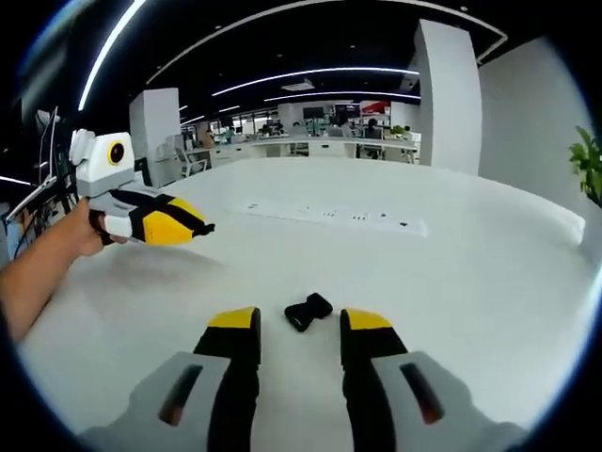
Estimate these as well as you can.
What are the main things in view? A white table, a small black object, a hand holding a yellow-tipped gripper, another gripper's jaws, a long white strip, a plant, columns, ceiling lights and office desks
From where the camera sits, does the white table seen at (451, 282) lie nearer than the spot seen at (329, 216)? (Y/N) Y
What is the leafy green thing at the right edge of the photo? A plant
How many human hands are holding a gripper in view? One
